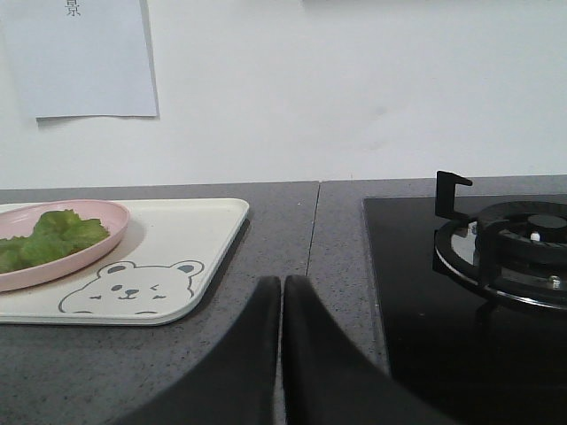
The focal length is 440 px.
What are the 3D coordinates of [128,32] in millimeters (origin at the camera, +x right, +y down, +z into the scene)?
(-230, -244, 659)

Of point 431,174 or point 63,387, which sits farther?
point 431,174

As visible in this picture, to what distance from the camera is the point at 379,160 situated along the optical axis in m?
0.685

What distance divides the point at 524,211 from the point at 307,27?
384 millimetres

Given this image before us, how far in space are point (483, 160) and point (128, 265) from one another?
20.66 inches

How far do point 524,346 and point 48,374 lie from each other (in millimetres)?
308

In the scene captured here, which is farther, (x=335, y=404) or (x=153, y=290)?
(x=153, y=290)

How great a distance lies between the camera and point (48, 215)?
51.0 centimetres

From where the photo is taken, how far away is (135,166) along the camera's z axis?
727mm

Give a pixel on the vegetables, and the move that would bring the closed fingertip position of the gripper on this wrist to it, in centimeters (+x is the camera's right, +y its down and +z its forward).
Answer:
(53,235), offset (-24.3, 1.1, 35.0)

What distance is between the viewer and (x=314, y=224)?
1.734 feet

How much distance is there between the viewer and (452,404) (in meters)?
0.234

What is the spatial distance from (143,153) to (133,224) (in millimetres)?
194

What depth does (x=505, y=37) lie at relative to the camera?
615 millimetres

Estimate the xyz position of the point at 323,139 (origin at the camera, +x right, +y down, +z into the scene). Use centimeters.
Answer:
(6.3, -8.9, 68.3)

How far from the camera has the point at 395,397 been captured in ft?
0.216

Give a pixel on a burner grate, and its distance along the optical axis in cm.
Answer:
[506, 243], 37.9 cm

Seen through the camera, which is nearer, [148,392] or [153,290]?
[148,392]

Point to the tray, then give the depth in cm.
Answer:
[191,226], 54.3 cm

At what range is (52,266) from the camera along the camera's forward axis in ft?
1.315
